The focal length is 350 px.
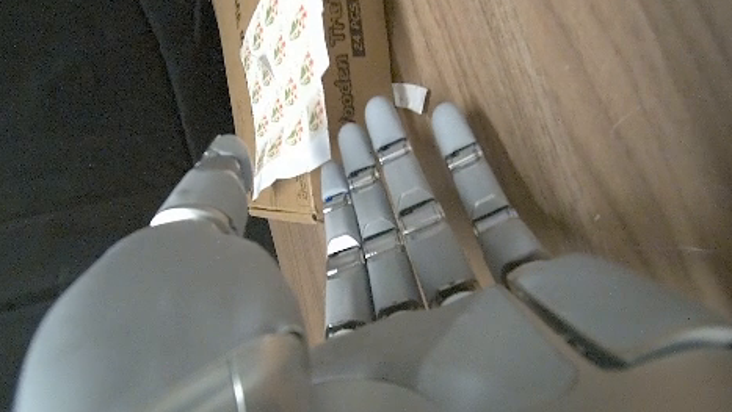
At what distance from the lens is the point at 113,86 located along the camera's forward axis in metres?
0.458

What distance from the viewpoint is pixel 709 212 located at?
115 millimetres

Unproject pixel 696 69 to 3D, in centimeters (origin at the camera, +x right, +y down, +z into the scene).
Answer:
(10.0, -3.8, 11.4)

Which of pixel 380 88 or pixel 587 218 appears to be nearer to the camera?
pixel 587 218

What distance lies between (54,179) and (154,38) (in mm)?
232

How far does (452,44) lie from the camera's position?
186 mm

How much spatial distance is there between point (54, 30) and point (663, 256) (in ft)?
2.100

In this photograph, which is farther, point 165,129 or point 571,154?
point 165,129

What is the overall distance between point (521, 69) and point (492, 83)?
14mm

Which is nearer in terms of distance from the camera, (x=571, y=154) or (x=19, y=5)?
(x=571, y=154)

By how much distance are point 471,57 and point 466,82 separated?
0.011 m

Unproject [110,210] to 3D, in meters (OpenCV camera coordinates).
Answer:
(-0.314, 0.006, 0.413)

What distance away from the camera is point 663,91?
0.395 feet

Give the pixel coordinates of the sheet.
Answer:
(282,52)

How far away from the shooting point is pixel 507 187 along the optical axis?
17.2 cm

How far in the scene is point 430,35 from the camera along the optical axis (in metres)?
0.197

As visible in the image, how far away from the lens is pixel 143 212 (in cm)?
43.1

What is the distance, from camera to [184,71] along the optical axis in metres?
0.513
